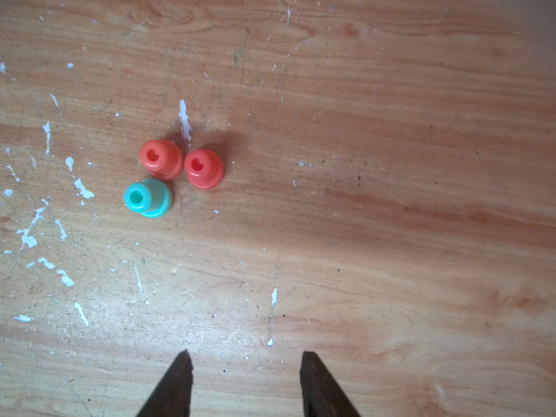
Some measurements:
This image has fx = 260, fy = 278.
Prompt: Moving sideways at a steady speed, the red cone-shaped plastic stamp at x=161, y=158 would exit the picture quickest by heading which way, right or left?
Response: left

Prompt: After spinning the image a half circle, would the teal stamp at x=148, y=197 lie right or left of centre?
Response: right

